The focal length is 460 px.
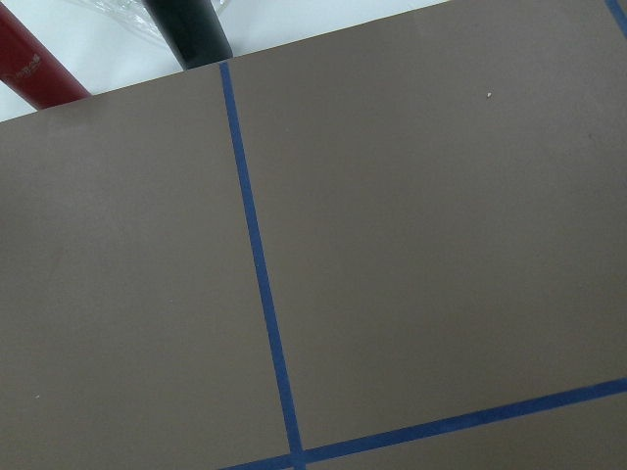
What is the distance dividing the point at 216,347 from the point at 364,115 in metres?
0.262

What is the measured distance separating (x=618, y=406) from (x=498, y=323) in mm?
103

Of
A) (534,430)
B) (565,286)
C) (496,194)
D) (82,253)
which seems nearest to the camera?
(534,430)

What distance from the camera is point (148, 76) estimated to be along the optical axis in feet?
2.000

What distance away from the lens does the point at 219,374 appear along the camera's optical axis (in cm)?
39.1

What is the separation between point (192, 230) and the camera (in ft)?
1.430

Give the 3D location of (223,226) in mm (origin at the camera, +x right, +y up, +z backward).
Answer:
(-86, 11, -433)

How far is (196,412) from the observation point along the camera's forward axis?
38.3 centimetres

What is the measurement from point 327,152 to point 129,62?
0.354 meters

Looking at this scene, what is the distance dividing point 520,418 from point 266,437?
0.199 m

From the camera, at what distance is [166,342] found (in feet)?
1.329

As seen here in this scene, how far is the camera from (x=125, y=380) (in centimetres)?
39.9

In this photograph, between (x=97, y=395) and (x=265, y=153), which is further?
(x=265, y=153)

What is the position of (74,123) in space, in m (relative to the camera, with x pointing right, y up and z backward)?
(-0.258, 0.123, -0.491)

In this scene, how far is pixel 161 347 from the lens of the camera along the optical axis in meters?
0.404

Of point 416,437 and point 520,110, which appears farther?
point 520,110

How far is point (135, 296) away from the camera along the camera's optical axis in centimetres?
42.2

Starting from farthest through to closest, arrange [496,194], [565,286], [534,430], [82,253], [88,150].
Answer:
[88,150] → [82,253] → [496,194] → [565,286] → [534,430]

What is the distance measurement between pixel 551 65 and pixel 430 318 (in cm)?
27.8

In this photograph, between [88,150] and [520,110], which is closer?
[520,110]

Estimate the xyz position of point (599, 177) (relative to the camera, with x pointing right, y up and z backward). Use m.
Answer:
(0.253, 0.053, -0.403)

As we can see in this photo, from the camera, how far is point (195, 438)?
0.377m

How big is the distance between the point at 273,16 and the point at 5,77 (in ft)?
1.087
